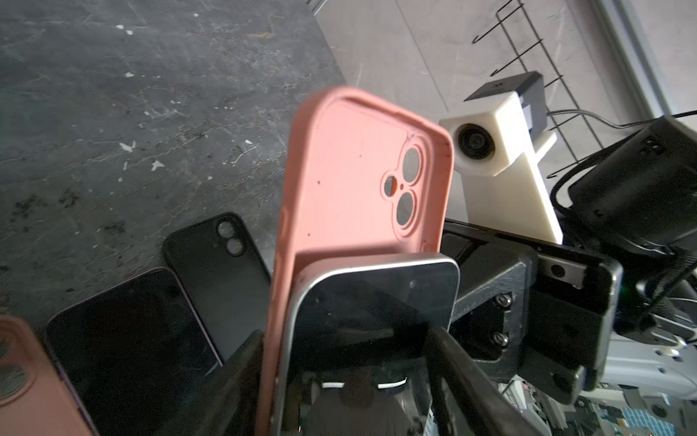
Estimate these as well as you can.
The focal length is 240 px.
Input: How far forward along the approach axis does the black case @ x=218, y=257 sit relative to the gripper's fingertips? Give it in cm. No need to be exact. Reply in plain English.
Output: Around 13 cm forward.
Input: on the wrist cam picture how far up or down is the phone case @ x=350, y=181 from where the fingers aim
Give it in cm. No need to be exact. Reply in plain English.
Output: Nudge it 6 cm up.
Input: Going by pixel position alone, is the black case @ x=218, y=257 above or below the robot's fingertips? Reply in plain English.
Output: The black case @ x=218, y=257 appears above the robot's fingertips in the image.
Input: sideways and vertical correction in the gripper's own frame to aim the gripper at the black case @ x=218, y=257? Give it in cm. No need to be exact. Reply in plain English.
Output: You'd move 13 cm to the left and 6 cm down.
